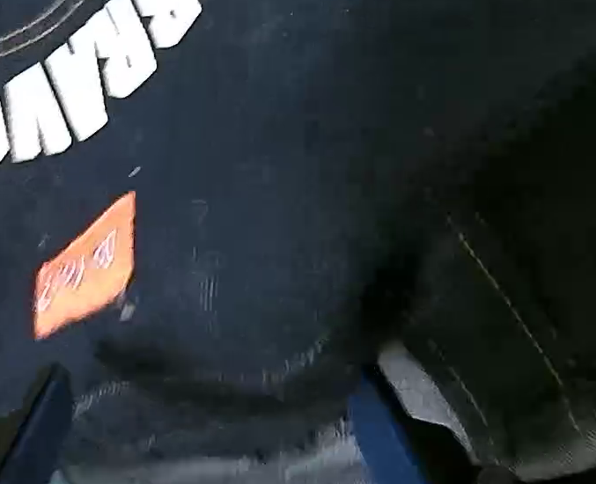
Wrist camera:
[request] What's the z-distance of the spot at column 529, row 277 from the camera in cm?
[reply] 11.2
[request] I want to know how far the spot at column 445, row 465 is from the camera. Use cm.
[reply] 8.3
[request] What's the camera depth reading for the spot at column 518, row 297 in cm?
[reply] 11.4
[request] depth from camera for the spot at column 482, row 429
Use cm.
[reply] 11.9
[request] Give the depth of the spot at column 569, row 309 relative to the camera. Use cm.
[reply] 10.8
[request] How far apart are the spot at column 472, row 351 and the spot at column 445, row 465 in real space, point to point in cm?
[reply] 4.2
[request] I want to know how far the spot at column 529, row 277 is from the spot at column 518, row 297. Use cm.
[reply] 0.5
